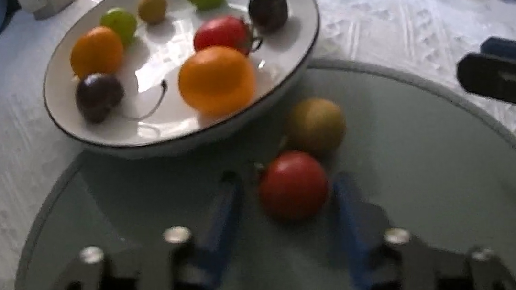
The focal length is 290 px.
(1) How much jaw opening does the red cherry tomato at column 293, row 188 require in cm?
Solution: 2.7 cm.
(2) So how far away from us is the red cherry tomato at column 293, row 188 in this picture in cm?
Solution: 10.5 cm.
(3) Could you work out the distance between the white plate at column 158, row 50 and the red cherry tomato at column 293, row 188 in cm?
Solution: 13.7 cm.
(4) Depth of the white plate at column 158, row 50 from the viewer in cm?
Solution: 18.4 cm.
